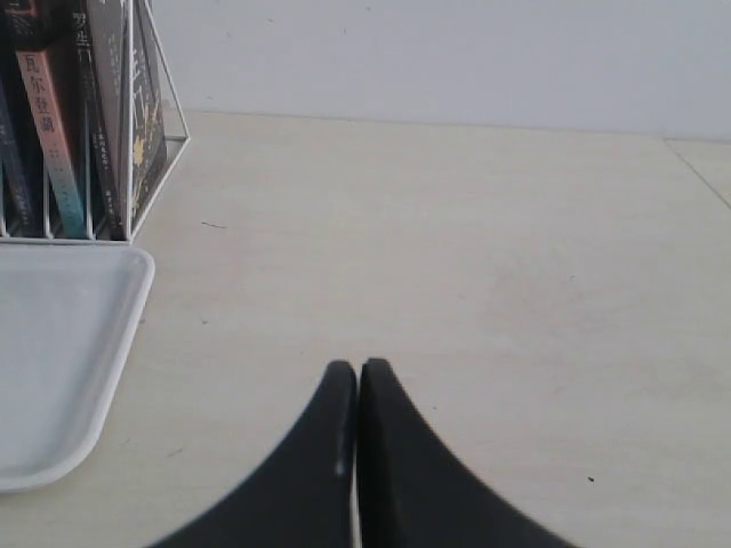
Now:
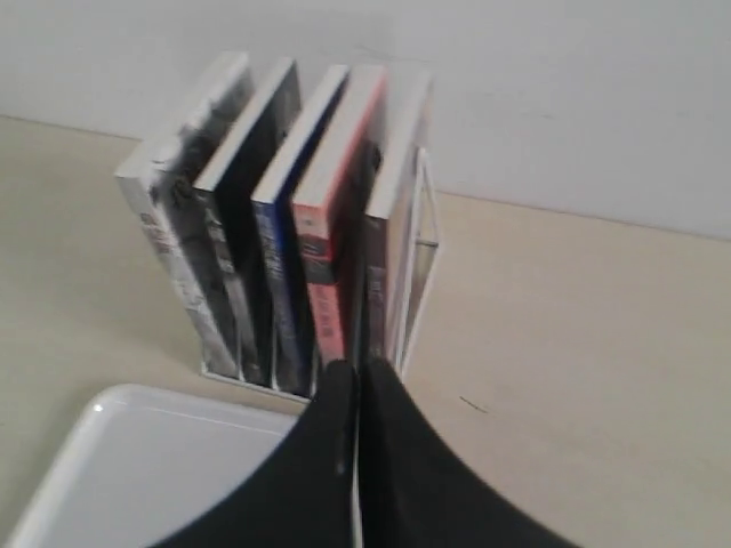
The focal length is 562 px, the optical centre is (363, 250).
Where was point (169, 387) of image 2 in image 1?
out of view
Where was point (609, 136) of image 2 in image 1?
[318, 34]
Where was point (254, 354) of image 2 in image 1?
out of view
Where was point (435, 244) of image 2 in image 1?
[184, 138]
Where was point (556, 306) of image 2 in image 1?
[292, 167]
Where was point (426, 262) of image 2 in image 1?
[175, 151]
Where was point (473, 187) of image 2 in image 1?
[218, 99]
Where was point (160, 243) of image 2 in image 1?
out of view
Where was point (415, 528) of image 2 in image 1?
on the gripper
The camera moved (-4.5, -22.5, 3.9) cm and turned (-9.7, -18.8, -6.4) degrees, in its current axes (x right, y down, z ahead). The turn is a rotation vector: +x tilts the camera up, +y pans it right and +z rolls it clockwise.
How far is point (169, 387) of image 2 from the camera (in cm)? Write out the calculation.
Match in image 1: out of view, so can't triangulate
Depth ≈ 46.1 cm
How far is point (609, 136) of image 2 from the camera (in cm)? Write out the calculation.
Match in image 1: (318, 34)
Lens distortion: small
Corrected for the turn = (318, 34) rotated by (9.7, 18.8, 6.4) degrees = (544, -89)
Parallax in y = -89 − 136 = -225 px
Pixels from centre = -89 − 250 = -339 px
Depth = (focal length × move down − pixels from centre × move ahead) ÷ parallax = (562 × (-22.5) − (-339) × 3.9) ÷ (-225) = (-12645 − (-1322.1)) ÷ (-225) = -11322.9 ÷ (-225) = 50.3 cm
